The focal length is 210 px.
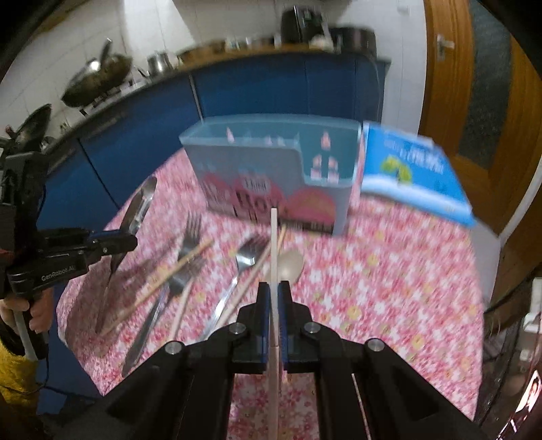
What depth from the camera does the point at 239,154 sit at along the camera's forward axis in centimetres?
19.6

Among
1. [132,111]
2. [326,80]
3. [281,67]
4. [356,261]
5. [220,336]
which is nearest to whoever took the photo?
[220,336]

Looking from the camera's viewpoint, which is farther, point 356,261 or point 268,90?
point 268,90

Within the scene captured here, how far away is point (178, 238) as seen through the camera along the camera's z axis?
0.246 metres

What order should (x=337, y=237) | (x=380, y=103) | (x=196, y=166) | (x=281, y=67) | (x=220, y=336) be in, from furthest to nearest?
(x=380, y=103), (x=281, y=67), (x=196, y=166), (x=337, y=237), (x=220, y=336)

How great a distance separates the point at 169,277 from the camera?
20.9 centimetres

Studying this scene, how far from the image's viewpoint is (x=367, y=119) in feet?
3.581

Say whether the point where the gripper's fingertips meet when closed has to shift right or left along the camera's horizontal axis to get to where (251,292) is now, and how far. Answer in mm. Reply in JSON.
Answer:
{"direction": "left", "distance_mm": 20}

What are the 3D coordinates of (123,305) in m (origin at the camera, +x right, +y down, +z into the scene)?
(-0.172, 0.081, 0.187)

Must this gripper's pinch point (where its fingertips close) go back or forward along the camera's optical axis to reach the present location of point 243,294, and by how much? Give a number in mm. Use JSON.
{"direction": "forward", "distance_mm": 58}

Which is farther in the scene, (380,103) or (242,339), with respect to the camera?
(380,103)

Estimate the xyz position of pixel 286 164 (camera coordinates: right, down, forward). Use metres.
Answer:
(0.014, -0.067, 0.188)

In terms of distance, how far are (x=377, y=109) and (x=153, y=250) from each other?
1.495m

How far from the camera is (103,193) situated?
0.505 m

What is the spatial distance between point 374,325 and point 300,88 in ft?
2.957

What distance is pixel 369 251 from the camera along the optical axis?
0.654 ft

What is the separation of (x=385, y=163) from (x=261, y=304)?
30.9 centimetres

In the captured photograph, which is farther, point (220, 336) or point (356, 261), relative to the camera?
point (356, 261)

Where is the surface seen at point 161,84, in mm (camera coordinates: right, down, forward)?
(-326, -445, 427)

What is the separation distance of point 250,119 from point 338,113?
94.6 cm

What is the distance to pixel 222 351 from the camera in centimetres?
6.2

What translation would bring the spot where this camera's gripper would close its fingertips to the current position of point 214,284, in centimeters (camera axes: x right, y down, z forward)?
(-5.8, 1.2, 6.9)

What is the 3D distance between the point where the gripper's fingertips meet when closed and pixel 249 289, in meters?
0.066

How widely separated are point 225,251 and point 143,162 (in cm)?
54.9

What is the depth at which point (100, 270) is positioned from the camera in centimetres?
22.6

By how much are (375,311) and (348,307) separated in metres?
0.026

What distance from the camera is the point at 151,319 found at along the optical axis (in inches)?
6.93
